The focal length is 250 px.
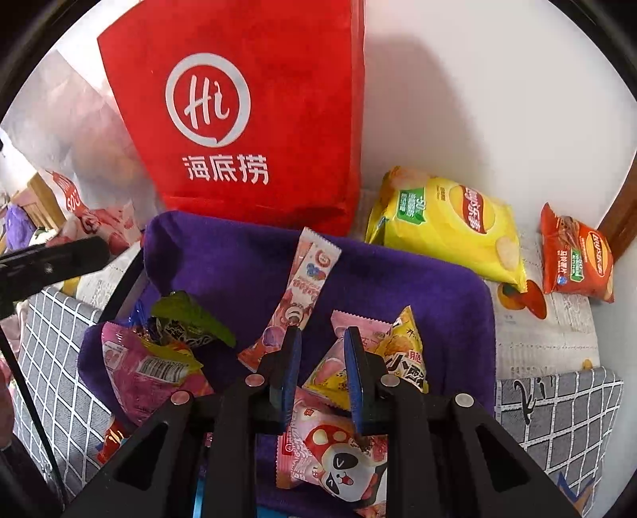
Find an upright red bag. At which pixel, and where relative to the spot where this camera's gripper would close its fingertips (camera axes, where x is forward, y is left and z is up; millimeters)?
[247,120], offset (19, 57, 147)

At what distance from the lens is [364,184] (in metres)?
0.311

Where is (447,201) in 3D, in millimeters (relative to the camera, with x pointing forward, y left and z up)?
(220, -126, 71)

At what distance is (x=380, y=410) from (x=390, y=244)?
0.561 feet

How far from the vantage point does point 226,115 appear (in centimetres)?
14.6

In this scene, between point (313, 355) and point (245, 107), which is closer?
point (245, 107)

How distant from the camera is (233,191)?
0.686ft

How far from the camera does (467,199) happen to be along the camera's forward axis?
0.738 ft

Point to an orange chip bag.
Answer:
[577,255]

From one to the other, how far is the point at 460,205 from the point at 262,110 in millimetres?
204

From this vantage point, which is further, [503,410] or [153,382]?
[503,410]

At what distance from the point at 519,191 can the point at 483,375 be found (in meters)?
0.270

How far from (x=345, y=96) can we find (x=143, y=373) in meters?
0.211

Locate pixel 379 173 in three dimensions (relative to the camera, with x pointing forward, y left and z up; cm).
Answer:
(29.4, -7.2, 12.6)

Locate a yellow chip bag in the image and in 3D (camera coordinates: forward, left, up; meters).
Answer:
[446, 223], at (0.210, -0.117, 0.045)

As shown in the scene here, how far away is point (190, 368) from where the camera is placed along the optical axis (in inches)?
4.90

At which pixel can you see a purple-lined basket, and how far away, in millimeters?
(398, 279), 203 millimeters

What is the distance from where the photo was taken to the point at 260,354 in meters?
0.172

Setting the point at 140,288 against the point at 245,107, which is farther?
the point at 140,288

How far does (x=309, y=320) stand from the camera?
0.196m

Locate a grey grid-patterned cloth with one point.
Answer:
[557, 414]

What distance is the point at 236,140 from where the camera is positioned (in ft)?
0.538
